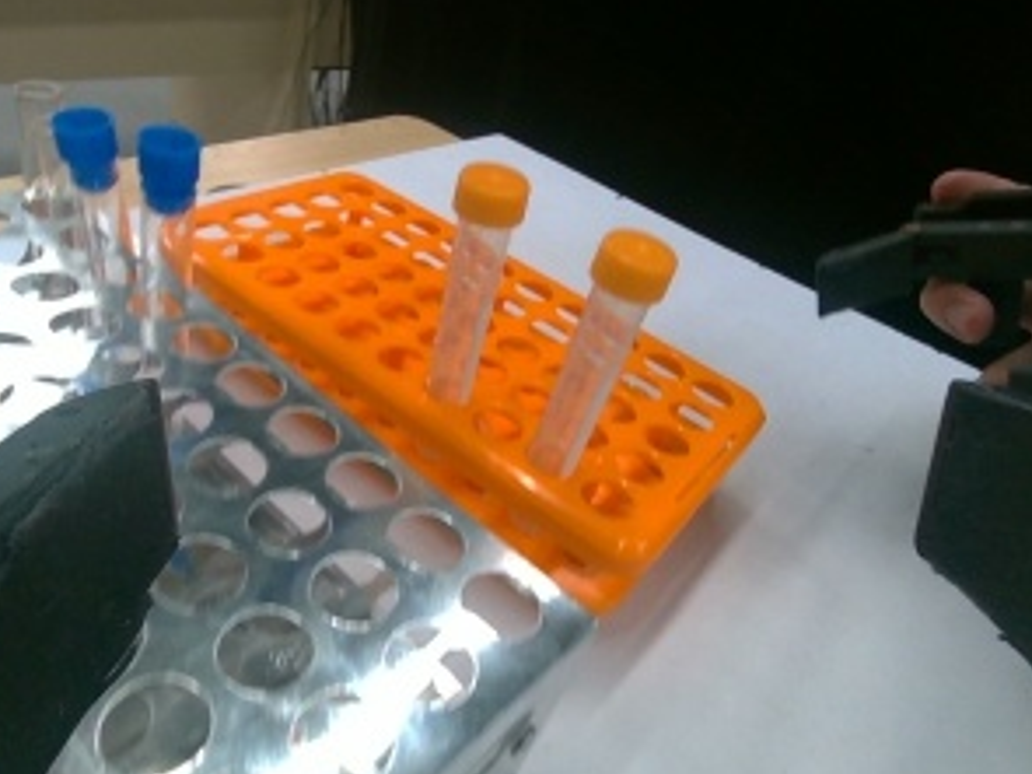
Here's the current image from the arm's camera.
Question: In image pixel coordinates, with x growing rightward, does the blue cap @ (169,152) have a smaller x value than the orange-capped tube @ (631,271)?
Answer: Yes.

Question: After a 180-degree roll of the camera about its lens axis, is the blue cap @ (169,152) pictured to the left or right of the orange-capped tube?
Answer: Right.

Question: If a loop walks image rows from top to bottom, which of the orange-capped tube or the blue cap @ (169,152) does it hit last?
Answer: The orange-capped tube.

